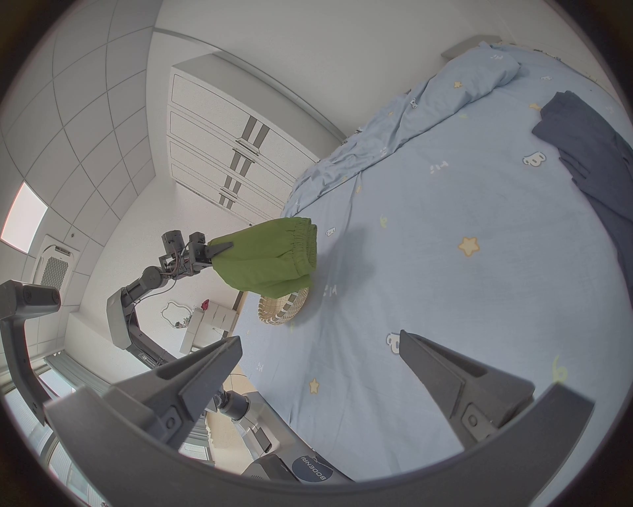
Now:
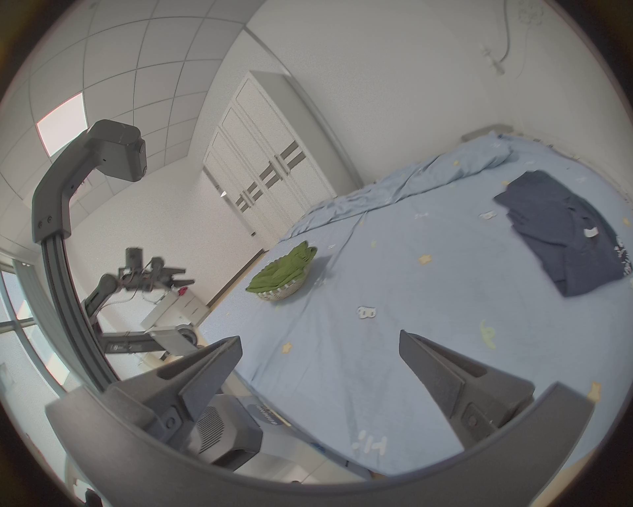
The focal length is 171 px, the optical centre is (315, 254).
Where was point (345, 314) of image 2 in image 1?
[372, 345]
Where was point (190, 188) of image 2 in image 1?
[171, 206]
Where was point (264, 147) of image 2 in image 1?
[222, 136]
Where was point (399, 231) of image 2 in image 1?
[415, 197]
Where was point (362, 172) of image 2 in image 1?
[339, 123]
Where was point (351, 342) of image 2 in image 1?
[387, 388]
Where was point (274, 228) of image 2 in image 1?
[267, 213]
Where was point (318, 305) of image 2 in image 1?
[336, 328]
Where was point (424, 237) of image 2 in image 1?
[455, 204]
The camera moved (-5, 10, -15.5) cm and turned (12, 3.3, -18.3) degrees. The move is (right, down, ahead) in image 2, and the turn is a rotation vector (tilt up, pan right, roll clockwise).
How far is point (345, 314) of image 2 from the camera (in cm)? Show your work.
Same point in image 1: (372, 345)
Lens distortion: too large to triangulate
Estimated depth ≈ 40.1 cm
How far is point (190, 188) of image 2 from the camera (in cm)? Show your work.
Same point in image 1: (171, 206)
Lens distortion: too large to triangulate
Estimated depth ≈ 293.7 cm
